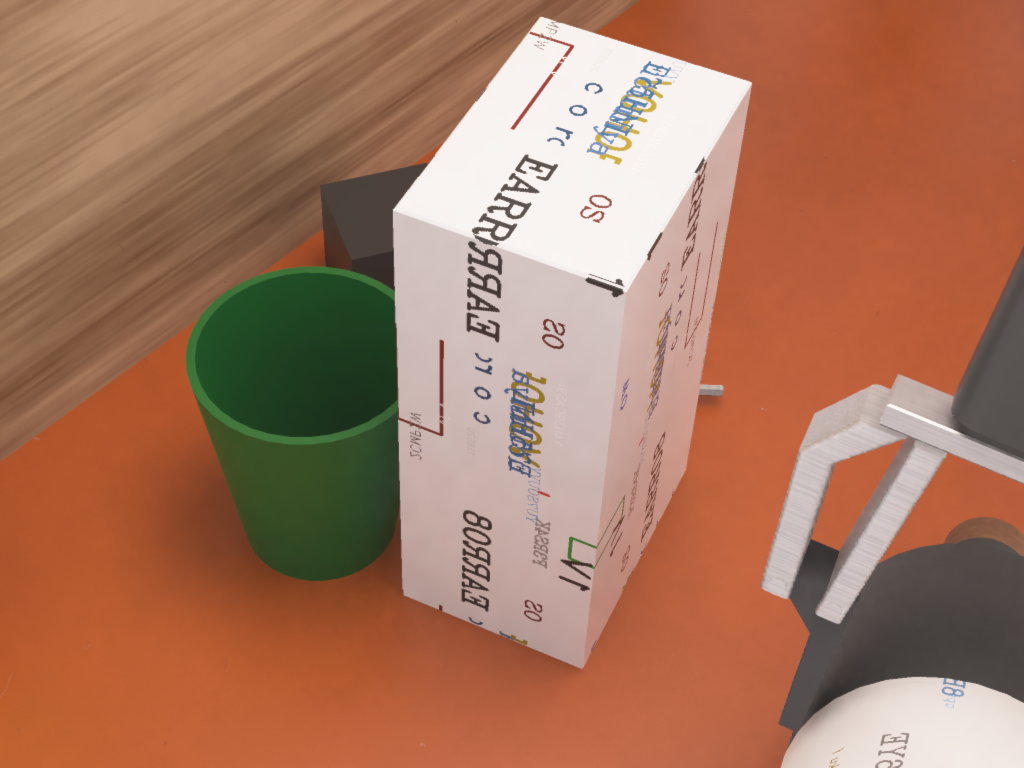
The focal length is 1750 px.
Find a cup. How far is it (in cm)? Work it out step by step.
Pixel: (304, 384)
Edges: (288, 268), (296, 578)
Size in the image = √((296 − 288)² + (578 − 268)²) = 310 px
Real size ≈ 10.9 cm
Depth = focal length × real size / size in the image = 1750 × 10.9 / 310 = 61.5 cm
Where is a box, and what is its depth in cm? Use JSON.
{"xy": [557, 329], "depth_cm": 47.5}
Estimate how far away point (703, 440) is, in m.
0.659
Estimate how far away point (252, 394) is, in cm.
60.6
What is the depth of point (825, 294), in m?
0.712
